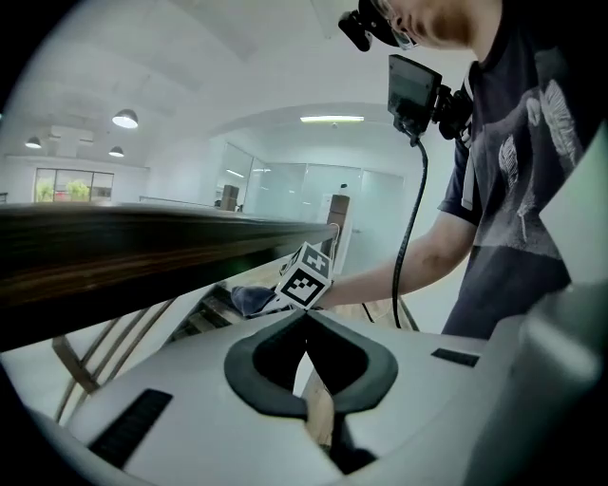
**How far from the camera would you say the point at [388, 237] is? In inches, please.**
105.4 in

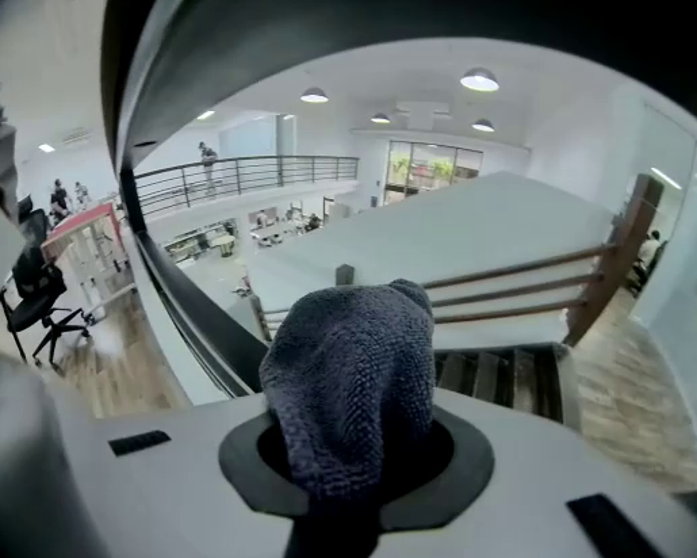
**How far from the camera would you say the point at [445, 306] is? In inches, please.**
59.8 in

